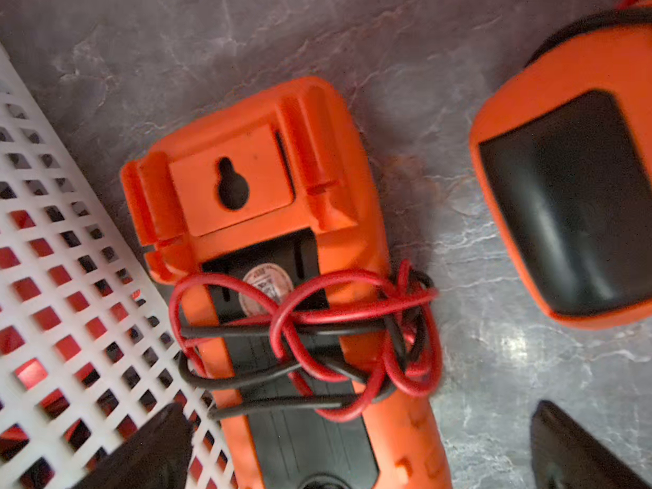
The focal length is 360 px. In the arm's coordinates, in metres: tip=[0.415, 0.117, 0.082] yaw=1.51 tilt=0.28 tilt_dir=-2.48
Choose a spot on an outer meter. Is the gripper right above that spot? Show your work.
Outer meter: at (582, 198)
Spot straight below the gripper: (359, 409)
Error right in the picture ≈ 0.056 m
Error up in the picture ≈ 0.055 m
Picture right, in the arm's axes = (cos(yaw), sin(yaw)) = (cos(1.51), sin(1.51)) = (0.061, 0.998)
Picture up, in the arm's axes = (-sin(yaw), cos(yaw)) = (-0.998, 0.061)
Move = error right · picture right + error up · picture up = 0.056 · (0.061, 0.998) + 0.055 · (-0.998, 0.061) = (-0.051, 0.059) m
Goal = tip + move = (0.415, 0.117) + (-0.051, 0.059) = (0.364, 0.176) m
Length of the move = √((-0.051)² + 0.059²) = 0.078 m
Lined up (within 0.02 m)? 0.078 ≥ 0.02, so no
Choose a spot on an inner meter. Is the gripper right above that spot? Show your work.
Inner meter: at (281, 175)
Spot straight below the gripper: (359, 409)
Error right in the picture ≈ -0.028 m
Error up in the picture ≈ 0.058 m
Picture right, in the arm's axes = (cos(yaw), sin(yaw)) = (cos(1.51), sin(1.51)) = (0.061, 0.998)
Picture up, in the arm's axes = (-sin(yaw), cos(yaw)) = (-0.998, 0.061)
Move = error right · picture right + error up · picture up = -0.028 · (0.061, 0.998) + 0.058 · (-0.998, 0.061) = (-0.060, -0.024) m
Goal = tip + move = (0.415, 0.117) + (-0.060, -0.024) = (0.355, 0.093) m
Length of the move = √((-0.060)² + (-0.024)²) = 0.065 m
Lined up (within 0.02 m)? 0.065 ≥ 0.02, so no
